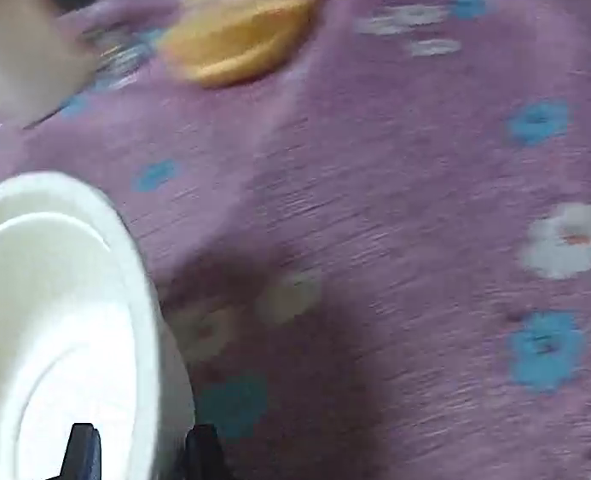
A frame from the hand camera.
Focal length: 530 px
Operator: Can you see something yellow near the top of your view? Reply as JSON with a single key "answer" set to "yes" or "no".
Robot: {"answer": "yes"}
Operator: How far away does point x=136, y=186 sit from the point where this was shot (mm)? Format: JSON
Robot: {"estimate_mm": 258}
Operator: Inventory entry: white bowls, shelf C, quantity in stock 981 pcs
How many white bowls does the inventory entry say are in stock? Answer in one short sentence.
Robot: The entry lists 981 pcs in stock.
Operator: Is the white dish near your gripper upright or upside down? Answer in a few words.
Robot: Upright, open side up
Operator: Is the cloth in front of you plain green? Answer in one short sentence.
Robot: No, the cloth is purple with a flower pattern.
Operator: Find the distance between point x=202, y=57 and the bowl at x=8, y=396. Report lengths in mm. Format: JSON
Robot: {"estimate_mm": 207}
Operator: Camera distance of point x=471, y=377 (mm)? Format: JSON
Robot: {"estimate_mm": 141}
